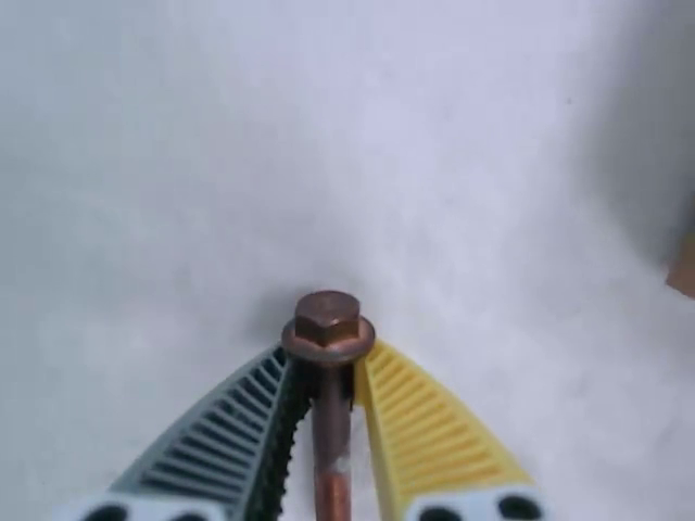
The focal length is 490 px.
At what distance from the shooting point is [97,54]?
0.410 ft

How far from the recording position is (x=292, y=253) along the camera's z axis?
0.447ft

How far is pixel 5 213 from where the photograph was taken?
0.13 m

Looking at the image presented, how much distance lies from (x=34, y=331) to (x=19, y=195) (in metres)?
0.04

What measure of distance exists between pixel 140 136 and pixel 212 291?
1.79 inches

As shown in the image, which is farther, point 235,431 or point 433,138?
point 433,138

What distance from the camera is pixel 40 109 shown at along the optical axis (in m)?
0.13

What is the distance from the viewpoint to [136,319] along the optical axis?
0.459ft

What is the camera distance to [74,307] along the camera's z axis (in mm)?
139

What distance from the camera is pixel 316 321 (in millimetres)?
109

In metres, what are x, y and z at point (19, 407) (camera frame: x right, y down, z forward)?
(-0.097, 0.042, 0.144)

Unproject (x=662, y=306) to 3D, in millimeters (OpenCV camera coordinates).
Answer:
(86, 12, 135)

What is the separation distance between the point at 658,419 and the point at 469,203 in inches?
3.31

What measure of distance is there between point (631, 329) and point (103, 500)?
13.2 centimetres

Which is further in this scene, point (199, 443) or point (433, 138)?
point (433, 138)

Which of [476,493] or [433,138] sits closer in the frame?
[476,493]

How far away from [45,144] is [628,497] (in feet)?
0.64

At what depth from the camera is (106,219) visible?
0.441ft

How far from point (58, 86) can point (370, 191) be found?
0.280 feet

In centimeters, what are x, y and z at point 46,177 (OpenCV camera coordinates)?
(-8.1, -2.3, 13.2)

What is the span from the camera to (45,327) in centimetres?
14.0
